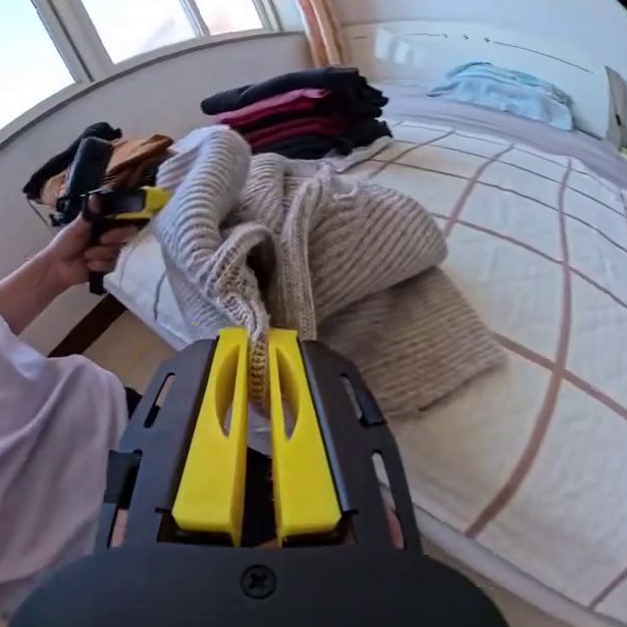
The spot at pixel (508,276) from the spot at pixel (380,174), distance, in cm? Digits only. 34.7
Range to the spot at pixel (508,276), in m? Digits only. 0.320
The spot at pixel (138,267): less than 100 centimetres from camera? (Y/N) Y.
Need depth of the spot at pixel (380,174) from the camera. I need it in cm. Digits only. 55.8
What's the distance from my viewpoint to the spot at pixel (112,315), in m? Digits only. 1.370
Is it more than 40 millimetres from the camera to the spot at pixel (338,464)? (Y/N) Y.
